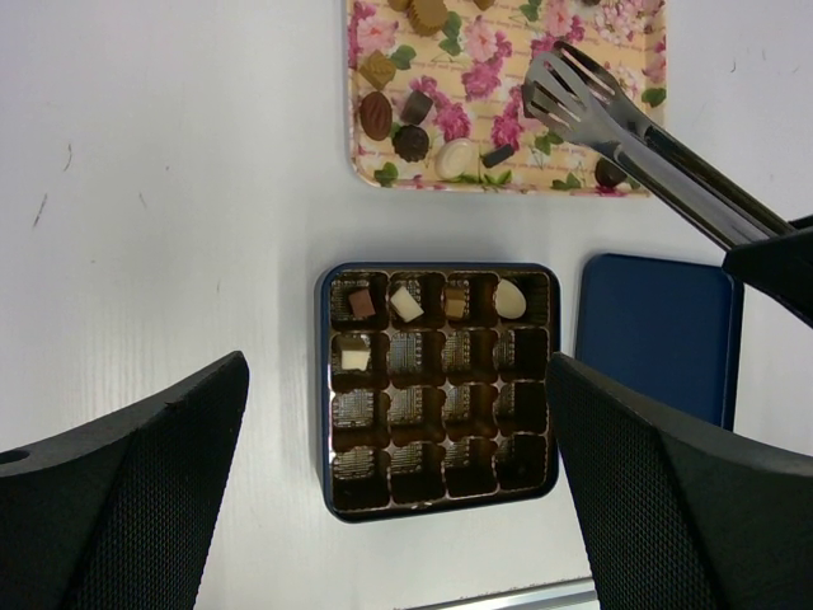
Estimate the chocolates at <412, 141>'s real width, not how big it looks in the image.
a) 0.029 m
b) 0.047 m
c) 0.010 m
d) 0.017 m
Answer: a
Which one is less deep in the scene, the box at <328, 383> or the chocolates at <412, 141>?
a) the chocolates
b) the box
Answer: b
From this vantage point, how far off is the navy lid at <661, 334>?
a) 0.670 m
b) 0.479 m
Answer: b
